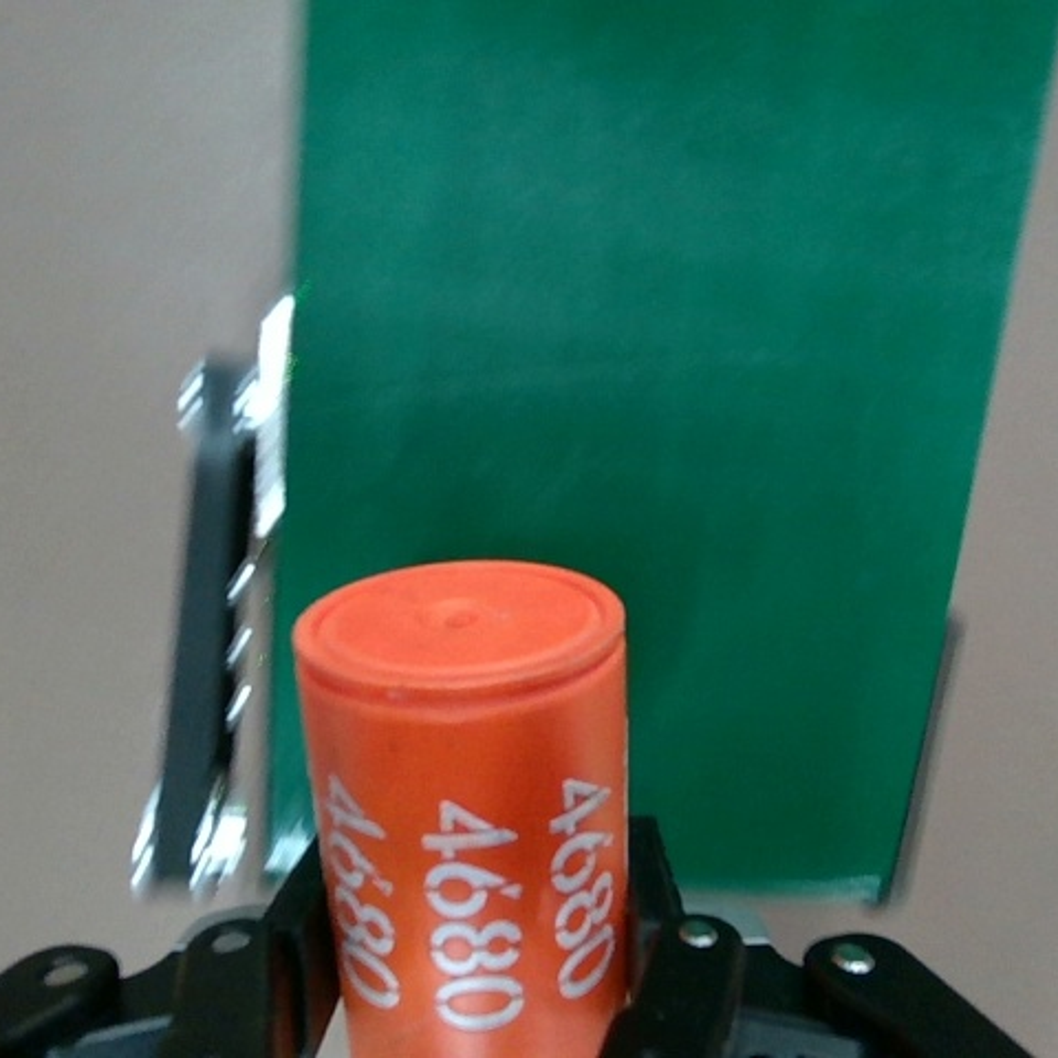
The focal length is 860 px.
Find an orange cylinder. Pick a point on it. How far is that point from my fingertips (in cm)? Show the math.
Where the fingertips would meet: pixel (491, 861), depth: about 16.4 cm
Orange cylinder: pixel (461, 684), depth: about 10.4 cm
Forward = object depth - fingertip depth = 10.4 - 16.4 = -6.0 cm
Right of the fingertips: about 0.0 cm
Down from the fingertips: about -4.4 cm
Distance = sqrt(forward^2 + right^2 + down^2) = sqrt((-6.0)^2 + 0.0^2 + (-4.4)^2) = 7.4 cm
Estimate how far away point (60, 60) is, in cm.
21.7
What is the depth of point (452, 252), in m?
0.17
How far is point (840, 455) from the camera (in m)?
0.18
